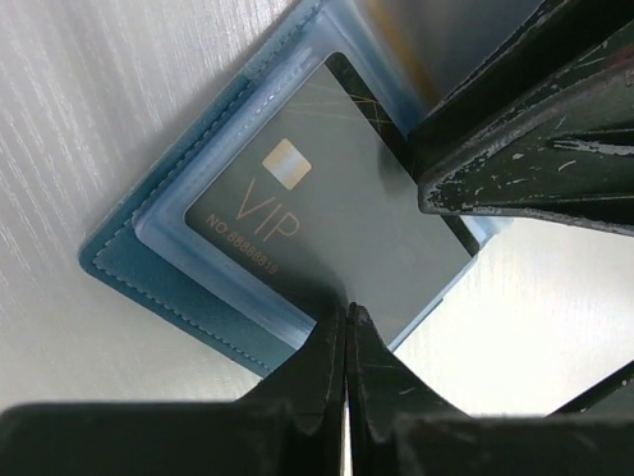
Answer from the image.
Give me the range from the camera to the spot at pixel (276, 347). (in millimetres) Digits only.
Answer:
147
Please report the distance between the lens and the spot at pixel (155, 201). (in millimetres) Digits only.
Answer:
119
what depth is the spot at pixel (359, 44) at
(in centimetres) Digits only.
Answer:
12.6
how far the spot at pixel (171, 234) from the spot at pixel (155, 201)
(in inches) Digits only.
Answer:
0.3
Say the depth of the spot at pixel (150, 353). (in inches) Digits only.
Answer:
5.4
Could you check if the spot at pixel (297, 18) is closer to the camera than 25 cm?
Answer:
Yes.
